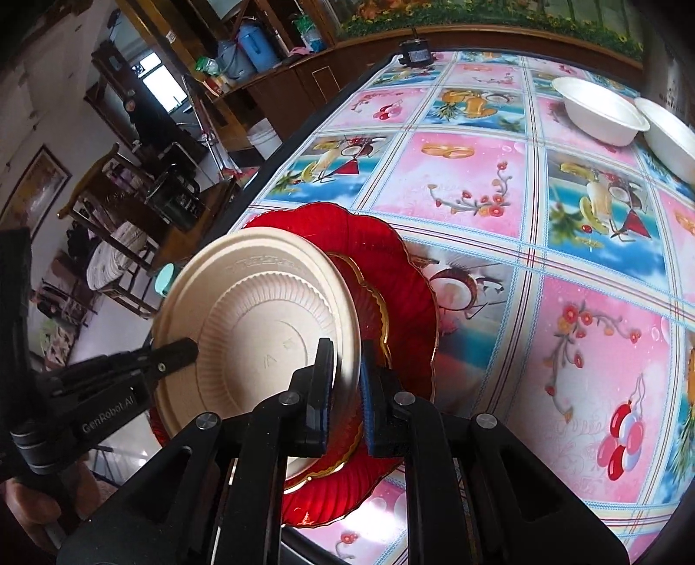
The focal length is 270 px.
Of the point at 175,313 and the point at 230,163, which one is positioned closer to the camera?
the point at 175,313

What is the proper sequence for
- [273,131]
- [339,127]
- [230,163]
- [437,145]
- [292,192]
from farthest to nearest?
1. [230,163]
2. [273,131]
3. [339,127]
4. [292,192]
5. [437,145]

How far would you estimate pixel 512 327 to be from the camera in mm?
132

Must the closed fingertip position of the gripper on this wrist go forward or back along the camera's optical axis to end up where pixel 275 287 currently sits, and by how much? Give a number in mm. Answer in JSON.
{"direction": "forward", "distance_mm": 43}

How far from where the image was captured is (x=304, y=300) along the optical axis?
0.540 feet

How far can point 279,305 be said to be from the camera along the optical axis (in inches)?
6.84

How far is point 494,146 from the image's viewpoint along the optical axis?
20.7cm

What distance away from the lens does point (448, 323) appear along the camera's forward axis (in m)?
0.150

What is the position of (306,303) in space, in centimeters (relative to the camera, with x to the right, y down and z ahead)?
(-2.3, 1.2, 16.4)

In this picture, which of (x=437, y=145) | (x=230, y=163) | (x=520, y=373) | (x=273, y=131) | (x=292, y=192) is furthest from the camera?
(x=230, y=163)

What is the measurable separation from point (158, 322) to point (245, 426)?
12.9 centimetres

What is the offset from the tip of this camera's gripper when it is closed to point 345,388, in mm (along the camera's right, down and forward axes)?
(0, 5, -28)

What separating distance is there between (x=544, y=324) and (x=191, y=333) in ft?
0.758

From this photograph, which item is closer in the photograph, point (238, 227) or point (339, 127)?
point (238, 227)

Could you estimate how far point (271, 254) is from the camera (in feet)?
0.509

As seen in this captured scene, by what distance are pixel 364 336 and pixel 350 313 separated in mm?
18

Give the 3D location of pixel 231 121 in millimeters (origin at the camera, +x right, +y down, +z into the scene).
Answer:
(-882, -1276, 1681)

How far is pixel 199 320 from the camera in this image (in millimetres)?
172

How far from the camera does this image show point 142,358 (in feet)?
0.398

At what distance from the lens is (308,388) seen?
0.293ft

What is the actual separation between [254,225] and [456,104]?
11.67 inches

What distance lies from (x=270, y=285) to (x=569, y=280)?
0.656 feet

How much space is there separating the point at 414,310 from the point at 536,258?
0.106 m

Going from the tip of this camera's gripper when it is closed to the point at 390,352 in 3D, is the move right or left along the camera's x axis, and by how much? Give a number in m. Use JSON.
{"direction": "right", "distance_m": 0.019}

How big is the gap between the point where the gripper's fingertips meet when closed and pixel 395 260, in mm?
54

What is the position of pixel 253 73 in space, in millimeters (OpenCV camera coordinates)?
(-559, -1310, 1211)

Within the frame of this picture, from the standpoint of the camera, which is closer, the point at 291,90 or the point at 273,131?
the point at 291,90
